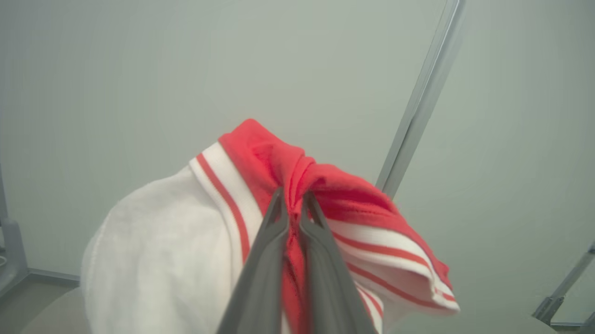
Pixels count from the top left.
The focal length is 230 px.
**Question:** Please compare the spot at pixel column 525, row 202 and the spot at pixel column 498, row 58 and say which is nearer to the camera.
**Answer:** the spot at pixel column 498, row 58

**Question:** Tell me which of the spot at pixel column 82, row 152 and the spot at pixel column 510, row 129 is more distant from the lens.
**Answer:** the spot at pixel column 510, row 129

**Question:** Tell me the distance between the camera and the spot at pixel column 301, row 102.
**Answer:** approximately 52.8 centimetres

